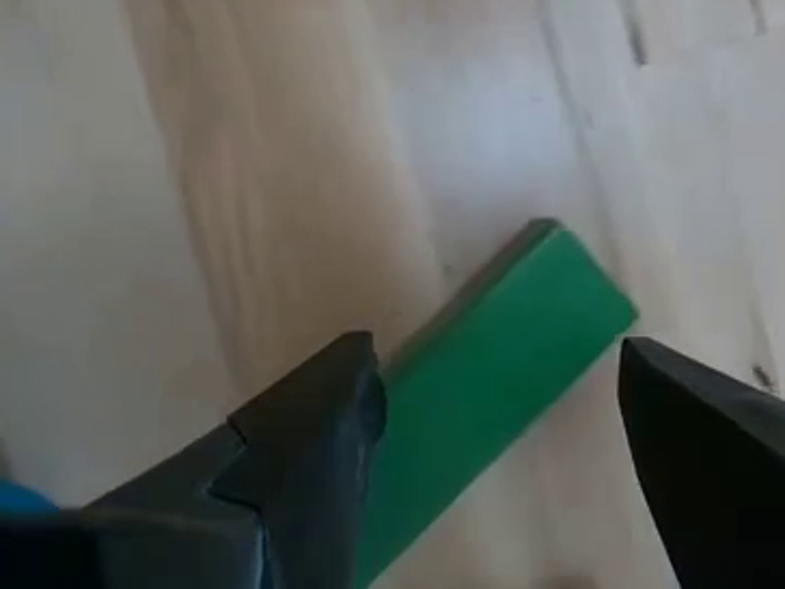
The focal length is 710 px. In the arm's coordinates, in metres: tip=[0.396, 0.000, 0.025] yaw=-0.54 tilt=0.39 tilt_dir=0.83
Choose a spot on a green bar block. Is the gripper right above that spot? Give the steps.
Green bar block: at (514, 344)
Going straight down, the gripper lands at: (494, 349)
Offset right in the image ≈ 0.003 m
Offset up in the image ≈ 0.001 m
Image right, in the arm's axes = (cos(yaw), sin(yaw)) = (cos(-0.54), sin(-0.54)) = (0.858, -0.514)
Image up, in the arm's axes = (-sin(yaw), cos(yaw)) = (0.514, 0.858)
Move = offset right · image right + offset up · image up = 0.003 · (0.858, -0.514) + 0.001 · (0.514, 0.858) = (0.003, -0.001) m
Target = tip + move = (0.396, 0.000) + (0.003, -0.001) = (0.399, -0.001) m
Distance to move = √(0.003² + (-0.001)²) = 0.003 m
Lined up (within 0.02 m)? 0.003 < 0.02, so yes
